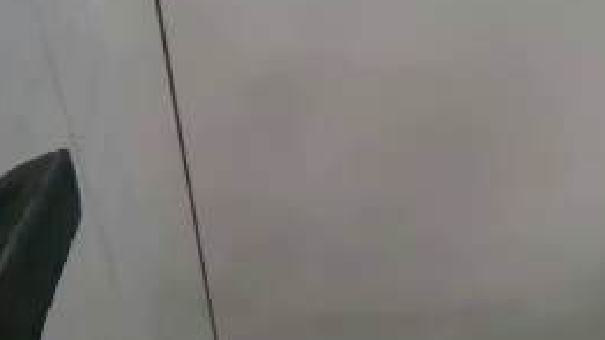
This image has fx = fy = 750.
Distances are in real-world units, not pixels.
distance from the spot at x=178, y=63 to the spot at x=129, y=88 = 0.040 metres
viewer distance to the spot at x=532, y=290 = 0.666 metres
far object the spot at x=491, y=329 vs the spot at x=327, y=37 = the spot at x=491, y=329
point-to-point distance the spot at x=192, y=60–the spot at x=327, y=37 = 0.089 metres
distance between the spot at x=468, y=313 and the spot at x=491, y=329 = 0.034 metres
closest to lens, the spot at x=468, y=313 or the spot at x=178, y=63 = the spot at x=178, y=63
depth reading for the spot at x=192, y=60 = 0.487 metres
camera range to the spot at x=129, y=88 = 0.502 metres
